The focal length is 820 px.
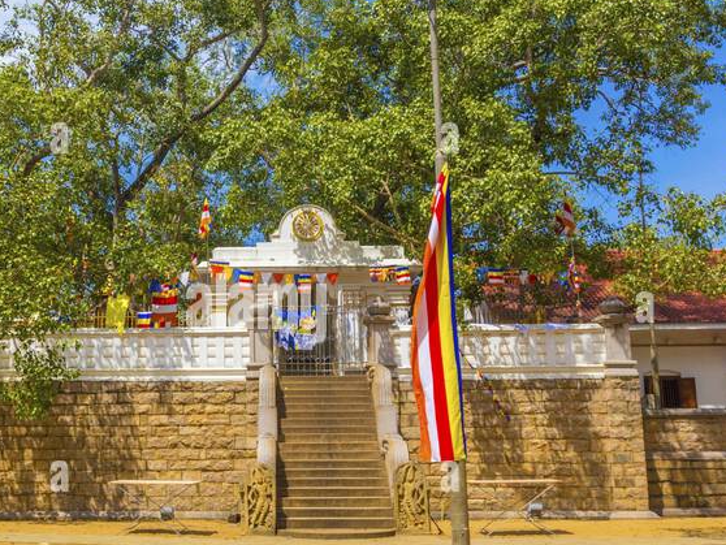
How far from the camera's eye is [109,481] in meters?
15.3

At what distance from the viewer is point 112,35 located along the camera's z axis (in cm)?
2630

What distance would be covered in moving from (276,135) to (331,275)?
3.87m

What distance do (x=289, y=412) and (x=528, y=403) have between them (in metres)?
5.05

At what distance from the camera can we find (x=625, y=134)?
998 inches

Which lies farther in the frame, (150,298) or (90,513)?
(150,298)

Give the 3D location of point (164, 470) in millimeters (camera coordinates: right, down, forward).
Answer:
(-4185, 4152, 16482)

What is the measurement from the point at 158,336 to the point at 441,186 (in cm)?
1051

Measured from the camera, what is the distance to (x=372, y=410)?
56.8ft

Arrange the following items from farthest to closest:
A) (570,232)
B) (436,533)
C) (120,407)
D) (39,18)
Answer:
(39,18) → (570,232) → (120,407) → (436,533)

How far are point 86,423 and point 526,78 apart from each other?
14.5m

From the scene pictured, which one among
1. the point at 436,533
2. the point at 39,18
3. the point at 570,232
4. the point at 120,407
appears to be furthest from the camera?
the point at 39,18

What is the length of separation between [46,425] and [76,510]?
1911 millimetres

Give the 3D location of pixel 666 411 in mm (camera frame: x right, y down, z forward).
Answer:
(6443, 3078, 18438)

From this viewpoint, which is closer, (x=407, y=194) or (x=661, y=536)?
(x=661, y=536)

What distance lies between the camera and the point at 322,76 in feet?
77.2

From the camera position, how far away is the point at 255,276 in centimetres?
2171

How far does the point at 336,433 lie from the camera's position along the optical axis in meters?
16.5

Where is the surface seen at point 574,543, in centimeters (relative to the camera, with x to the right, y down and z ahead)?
(331, 434, 1317)

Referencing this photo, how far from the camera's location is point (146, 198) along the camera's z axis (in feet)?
86.0

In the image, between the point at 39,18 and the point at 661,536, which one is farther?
the point at 39,18

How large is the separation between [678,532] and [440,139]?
9.13 metres

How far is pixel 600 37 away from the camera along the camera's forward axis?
21.9 meters
